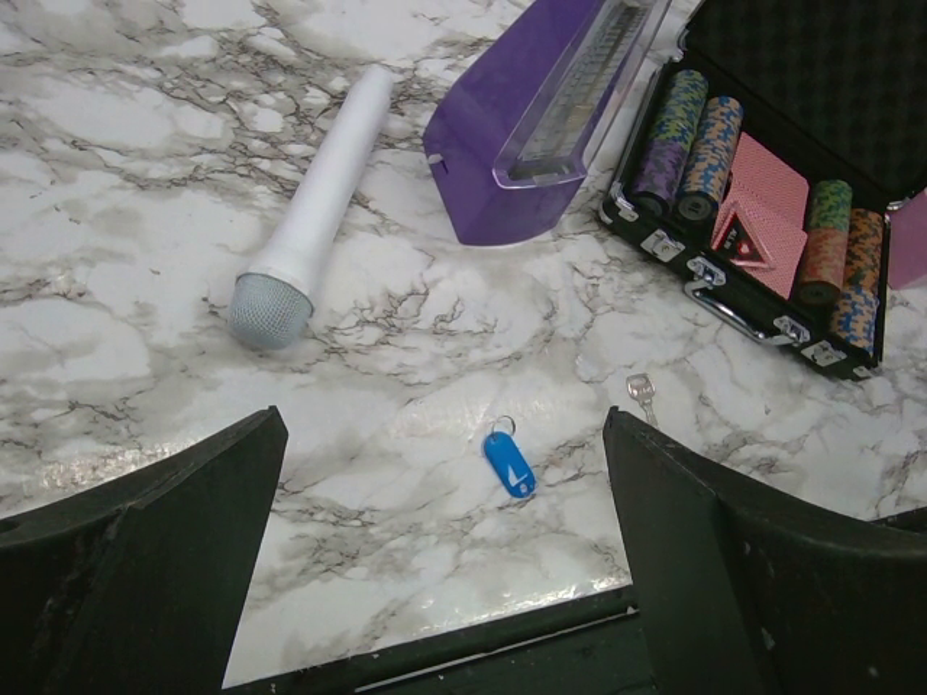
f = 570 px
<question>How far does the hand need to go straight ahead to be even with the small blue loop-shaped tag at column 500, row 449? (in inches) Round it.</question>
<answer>5 in.</answer>
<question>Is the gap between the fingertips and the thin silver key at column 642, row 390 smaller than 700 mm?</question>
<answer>Yes.</answer>
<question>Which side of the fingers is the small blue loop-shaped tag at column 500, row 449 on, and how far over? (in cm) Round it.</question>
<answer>3 cm right.</answer>
